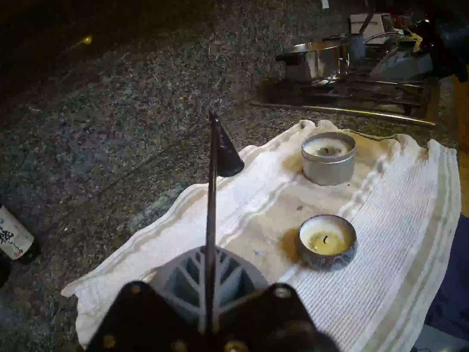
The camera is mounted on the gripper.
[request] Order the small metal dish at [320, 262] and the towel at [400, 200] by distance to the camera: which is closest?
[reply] The small metal dish.
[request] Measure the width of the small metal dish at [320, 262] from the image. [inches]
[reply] 2.4 inches.
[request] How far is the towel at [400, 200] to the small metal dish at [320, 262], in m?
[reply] 0.164 metres.
